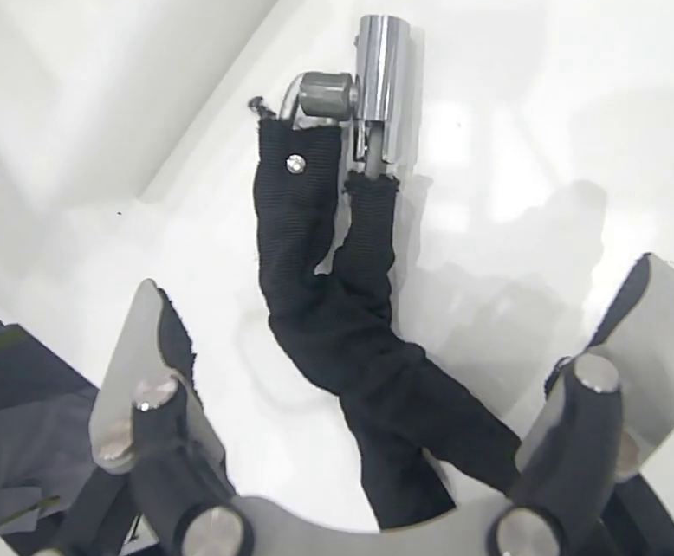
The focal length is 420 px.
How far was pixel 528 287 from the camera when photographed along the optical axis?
0.15 metres

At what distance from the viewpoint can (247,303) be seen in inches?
8.33

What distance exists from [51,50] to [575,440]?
10.21 inches

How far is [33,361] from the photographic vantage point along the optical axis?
0.80m

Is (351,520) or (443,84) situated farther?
(351,520)

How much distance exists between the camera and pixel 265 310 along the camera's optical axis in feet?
0.68

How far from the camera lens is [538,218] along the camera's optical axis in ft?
0.47

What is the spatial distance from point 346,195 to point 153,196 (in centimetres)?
11.1

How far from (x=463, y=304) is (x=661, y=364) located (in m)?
0.09

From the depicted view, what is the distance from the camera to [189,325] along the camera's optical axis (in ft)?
0.77

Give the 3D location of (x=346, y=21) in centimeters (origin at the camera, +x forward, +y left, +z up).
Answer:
(15.5, -0.3, 9.8)

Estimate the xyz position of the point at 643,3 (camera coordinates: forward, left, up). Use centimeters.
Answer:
(11.4, -9.5, 8.6)

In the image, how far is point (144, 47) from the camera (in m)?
0.15

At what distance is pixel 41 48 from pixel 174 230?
0.11m

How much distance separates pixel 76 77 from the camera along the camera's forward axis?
15.9 centimetres

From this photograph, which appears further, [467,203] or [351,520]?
[351,520]

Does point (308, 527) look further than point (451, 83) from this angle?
No

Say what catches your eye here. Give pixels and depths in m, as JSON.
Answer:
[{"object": "black sleeve", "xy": [353, 310], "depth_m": 0.162}]
